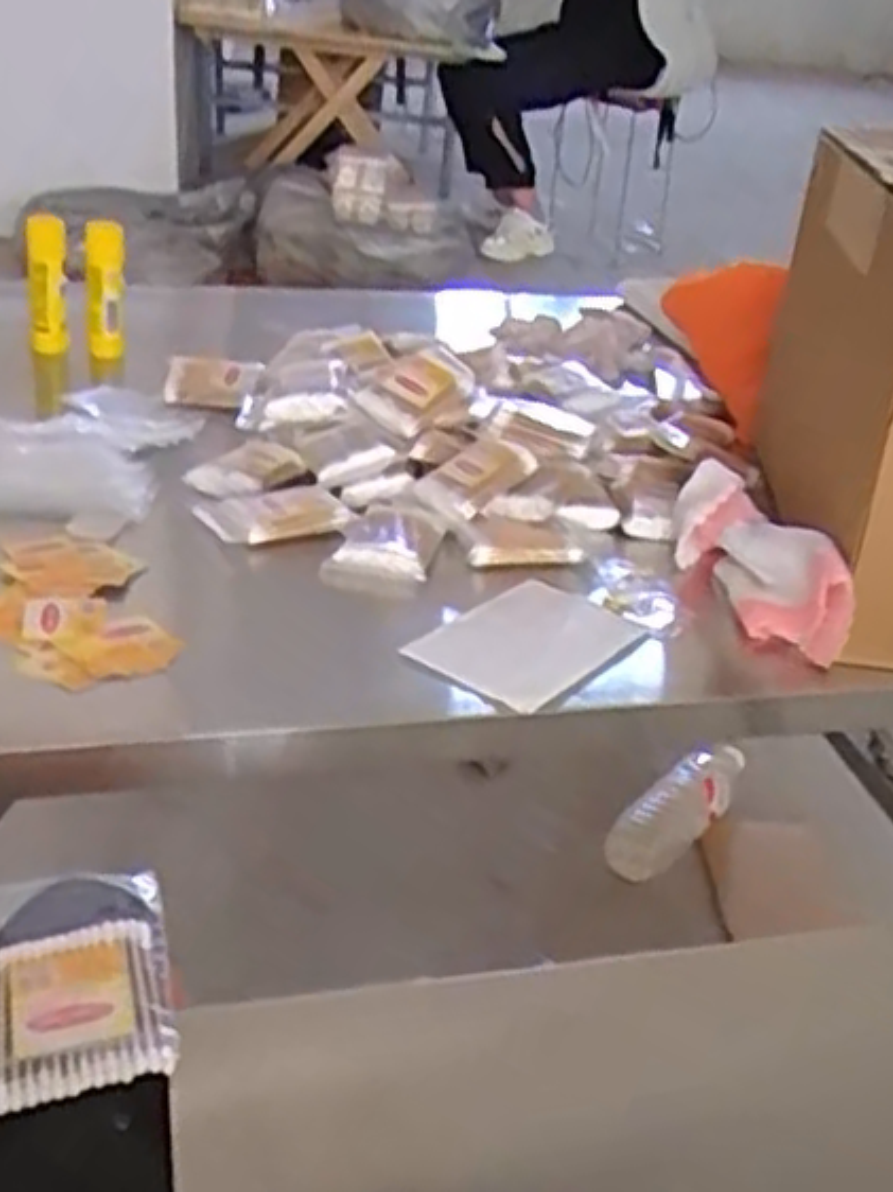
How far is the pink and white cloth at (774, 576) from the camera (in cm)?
79.3
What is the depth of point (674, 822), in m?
1.285
